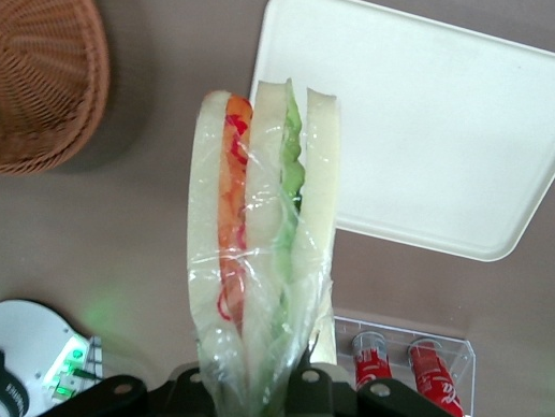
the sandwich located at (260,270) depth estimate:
12.4 cm
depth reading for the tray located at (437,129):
48.4 cm
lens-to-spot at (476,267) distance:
56.7 cm
